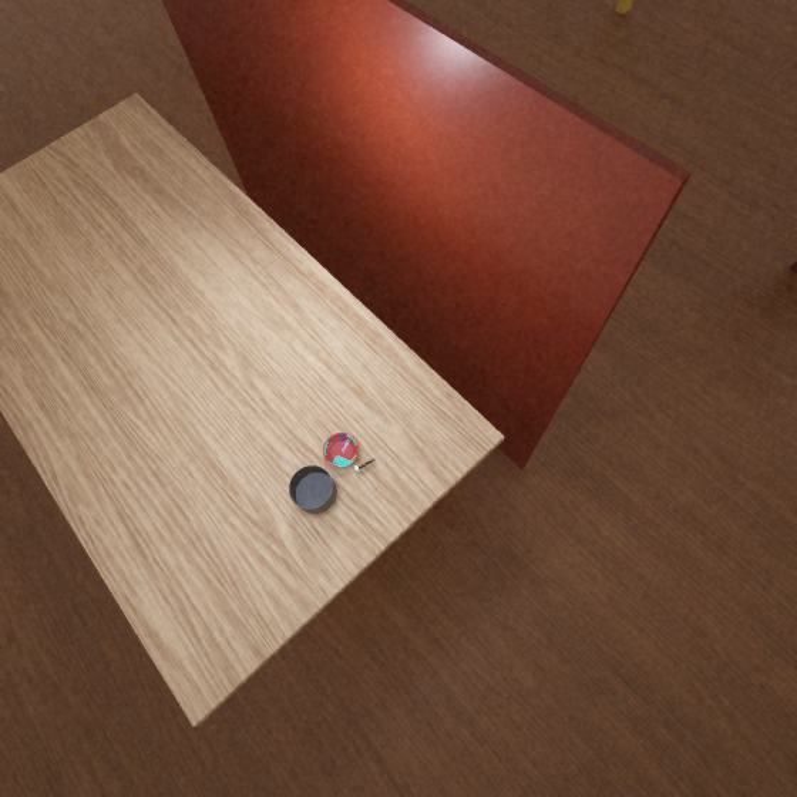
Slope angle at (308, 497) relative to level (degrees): 0
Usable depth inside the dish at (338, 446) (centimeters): 1.4
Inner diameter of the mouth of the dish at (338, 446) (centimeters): 7.4
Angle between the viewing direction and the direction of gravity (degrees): 24
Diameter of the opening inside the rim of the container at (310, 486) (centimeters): 9.2
